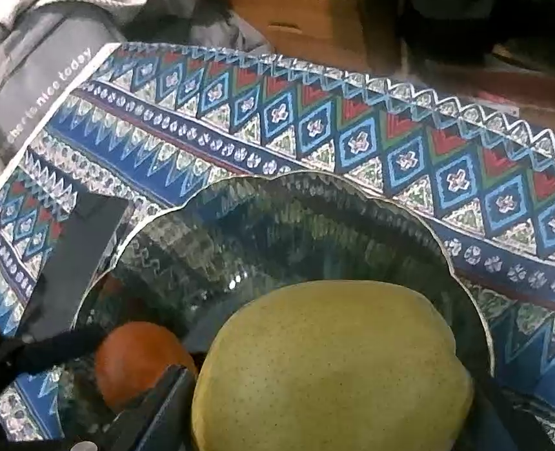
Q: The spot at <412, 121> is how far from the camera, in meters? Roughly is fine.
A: From where the picture was taken, the spot at <412, 121> is about 0.26 m away.
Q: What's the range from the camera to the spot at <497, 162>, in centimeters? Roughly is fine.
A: The spot at <497, 162> sits 22 cm from the camera.
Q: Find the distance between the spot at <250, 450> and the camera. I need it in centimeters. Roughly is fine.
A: The distance from the camera to the spot at <250, 450> is 8 cm.
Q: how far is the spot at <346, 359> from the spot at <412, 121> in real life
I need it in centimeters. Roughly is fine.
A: The 3D distance between the spot at <412, 121> and the spot at <346, 359> comes to 22 cm.
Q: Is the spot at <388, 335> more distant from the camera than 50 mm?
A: yes
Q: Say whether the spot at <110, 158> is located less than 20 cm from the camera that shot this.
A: no
